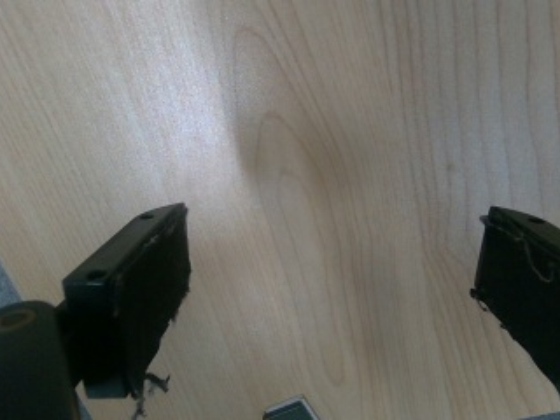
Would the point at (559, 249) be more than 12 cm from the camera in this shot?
no
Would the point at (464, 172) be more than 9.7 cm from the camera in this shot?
yes
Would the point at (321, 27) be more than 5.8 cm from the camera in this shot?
yes
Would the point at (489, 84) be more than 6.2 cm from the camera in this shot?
yes
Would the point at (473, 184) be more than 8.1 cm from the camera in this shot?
yes
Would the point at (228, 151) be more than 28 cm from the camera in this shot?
no
